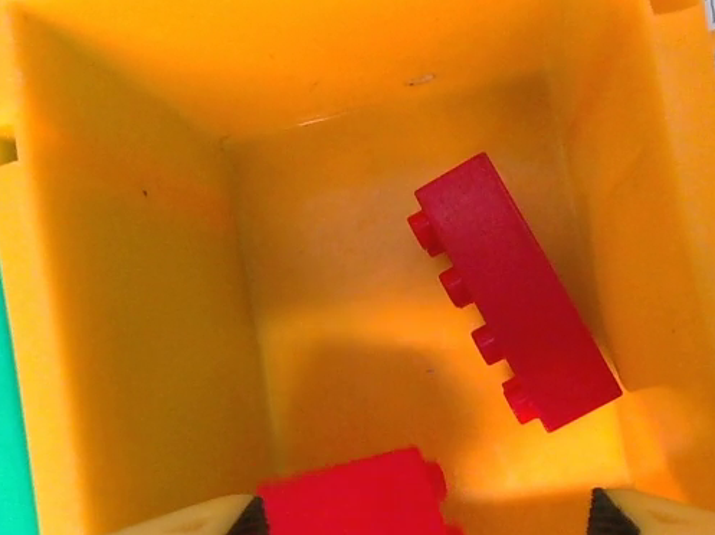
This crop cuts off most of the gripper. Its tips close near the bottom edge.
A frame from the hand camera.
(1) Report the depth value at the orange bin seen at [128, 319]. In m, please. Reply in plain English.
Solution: From the lens, the orange bin seen at [128, 319] is about 0.110 metres away.
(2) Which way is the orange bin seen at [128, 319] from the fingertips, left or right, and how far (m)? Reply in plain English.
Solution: Lining my fingers up with the orange bin seen at [128, 319] takes a sideways move of 0.058 metres to the left.
